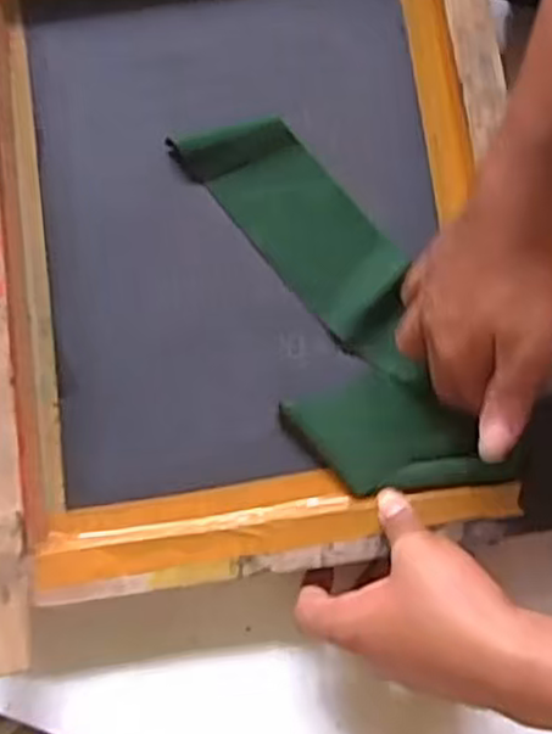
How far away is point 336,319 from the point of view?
0.564m

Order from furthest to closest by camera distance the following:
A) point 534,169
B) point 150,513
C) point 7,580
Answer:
point 150,513, point 7,580, point 534,169

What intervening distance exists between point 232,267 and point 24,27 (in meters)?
0.215

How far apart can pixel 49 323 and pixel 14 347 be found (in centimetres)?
2.8

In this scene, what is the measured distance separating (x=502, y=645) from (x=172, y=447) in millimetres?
246

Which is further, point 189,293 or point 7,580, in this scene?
point 189,293

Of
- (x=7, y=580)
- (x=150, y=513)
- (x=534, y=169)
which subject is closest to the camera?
(x=534, y=169)

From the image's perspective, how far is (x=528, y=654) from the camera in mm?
404

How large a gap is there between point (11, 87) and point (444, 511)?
15.29 inches

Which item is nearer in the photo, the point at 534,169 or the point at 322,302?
the point at 534,169

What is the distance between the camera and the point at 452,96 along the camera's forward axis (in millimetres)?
531

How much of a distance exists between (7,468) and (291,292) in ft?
0.673

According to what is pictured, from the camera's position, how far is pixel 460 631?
1.394 ft

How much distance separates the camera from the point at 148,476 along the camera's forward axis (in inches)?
22.31

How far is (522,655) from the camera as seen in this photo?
40.6 centimetres

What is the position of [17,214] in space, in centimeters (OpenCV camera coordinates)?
(-16.5, -9.8, 55.6)

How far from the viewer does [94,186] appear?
1.883ft

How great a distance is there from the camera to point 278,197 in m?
0.564

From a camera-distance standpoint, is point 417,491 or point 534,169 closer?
point 534,169

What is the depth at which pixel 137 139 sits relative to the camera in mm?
576

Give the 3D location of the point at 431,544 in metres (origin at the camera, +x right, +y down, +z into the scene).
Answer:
(0.081, 0.092, 0.453)

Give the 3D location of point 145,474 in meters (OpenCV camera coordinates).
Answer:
(-0.083, 0.067, 0.566)

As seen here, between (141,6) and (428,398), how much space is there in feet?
1.076
